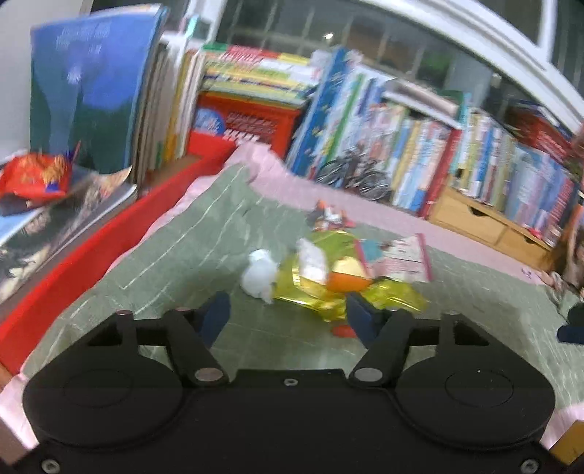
Operator: In cm, what is the displacement from the camera's optical center to the crumpled tissue? Use the axes x forward, y right, z down.
Robot: (23.1, -2.5, 3.8)
